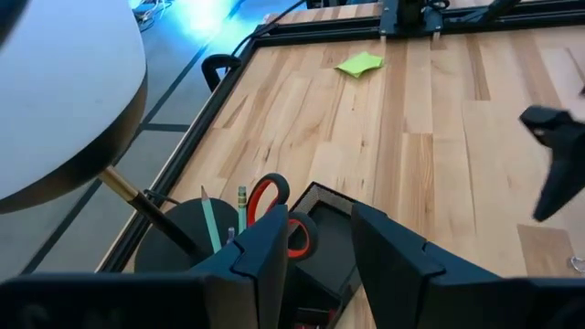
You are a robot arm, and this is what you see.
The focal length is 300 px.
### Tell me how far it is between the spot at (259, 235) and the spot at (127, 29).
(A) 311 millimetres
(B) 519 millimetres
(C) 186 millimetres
C

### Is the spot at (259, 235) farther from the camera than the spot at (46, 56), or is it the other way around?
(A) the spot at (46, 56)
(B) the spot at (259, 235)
A

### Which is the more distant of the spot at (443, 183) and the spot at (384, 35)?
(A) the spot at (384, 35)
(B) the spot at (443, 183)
A

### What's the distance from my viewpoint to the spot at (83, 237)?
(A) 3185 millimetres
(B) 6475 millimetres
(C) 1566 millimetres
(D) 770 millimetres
C

